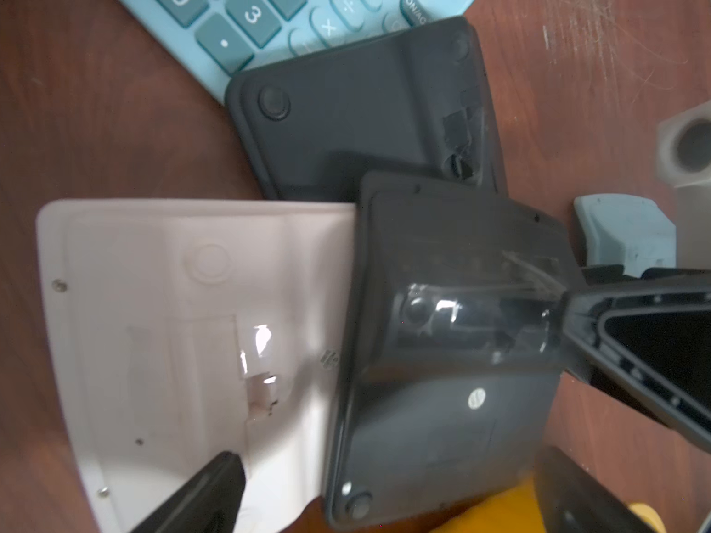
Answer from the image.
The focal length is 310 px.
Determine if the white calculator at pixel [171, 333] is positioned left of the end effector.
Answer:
yes
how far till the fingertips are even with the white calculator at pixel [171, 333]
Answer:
1.6cm.
